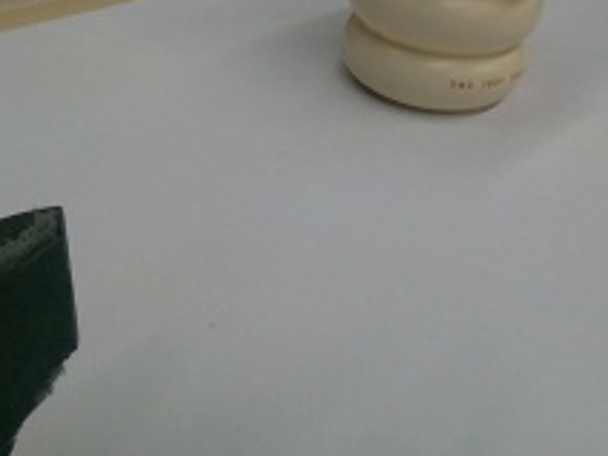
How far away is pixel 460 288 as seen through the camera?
236mm

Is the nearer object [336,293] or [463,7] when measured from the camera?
[336,293]

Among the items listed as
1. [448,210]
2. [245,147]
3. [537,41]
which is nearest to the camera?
[448,210]

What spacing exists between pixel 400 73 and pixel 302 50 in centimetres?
8.7

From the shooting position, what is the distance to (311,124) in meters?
0.314

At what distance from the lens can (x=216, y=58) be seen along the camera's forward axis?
359 mm

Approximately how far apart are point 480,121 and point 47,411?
0.247 meters

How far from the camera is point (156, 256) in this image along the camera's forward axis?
0.776ft

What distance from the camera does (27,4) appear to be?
0.445 metres

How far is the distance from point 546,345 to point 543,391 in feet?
0.065

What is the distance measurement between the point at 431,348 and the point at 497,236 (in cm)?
7.0

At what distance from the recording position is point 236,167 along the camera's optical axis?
281mm

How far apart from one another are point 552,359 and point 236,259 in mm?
118

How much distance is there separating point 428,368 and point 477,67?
0.169 m

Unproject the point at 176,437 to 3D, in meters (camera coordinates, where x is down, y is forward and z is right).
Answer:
(0.060, 0.183, -0.036)

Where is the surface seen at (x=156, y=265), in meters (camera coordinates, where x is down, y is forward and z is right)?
(0.013, 0.233, -0.054)

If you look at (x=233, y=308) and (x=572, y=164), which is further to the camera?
(x=572, y=164)

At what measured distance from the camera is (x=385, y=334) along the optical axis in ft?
0.711

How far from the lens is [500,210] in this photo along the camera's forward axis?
0.273 metres

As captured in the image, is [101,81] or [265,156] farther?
[101,81]

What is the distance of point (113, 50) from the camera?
1.171 ft

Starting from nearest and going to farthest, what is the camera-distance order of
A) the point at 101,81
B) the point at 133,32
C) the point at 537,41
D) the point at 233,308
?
the point at 233,308 < the point at 101,81 < the point at 133,32 < the point at 537,41

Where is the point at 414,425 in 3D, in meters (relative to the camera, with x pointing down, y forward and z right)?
(0.060, 0.191, 0.034)
